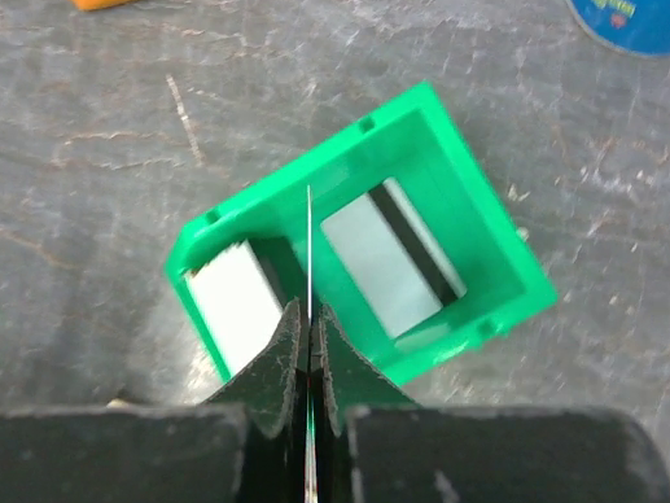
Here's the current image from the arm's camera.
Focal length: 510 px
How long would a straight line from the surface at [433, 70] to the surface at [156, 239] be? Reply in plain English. ~21.3 cm
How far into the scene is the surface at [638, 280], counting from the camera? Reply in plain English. About 30.0 cm from the camera.
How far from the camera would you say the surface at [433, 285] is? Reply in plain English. The depth is 31.1 cm.
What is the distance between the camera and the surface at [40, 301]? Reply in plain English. I'd say 35.1 cm.
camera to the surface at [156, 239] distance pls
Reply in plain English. About 34.1 cm from the camera.
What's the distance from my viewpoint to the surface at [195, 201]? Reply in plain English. It's about 33.9 cm away.
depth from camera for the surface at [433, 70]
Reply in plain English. Roughly 32.3 cm.
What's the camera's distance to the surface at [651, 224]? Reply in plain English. Its depth is about 30.1 cm.
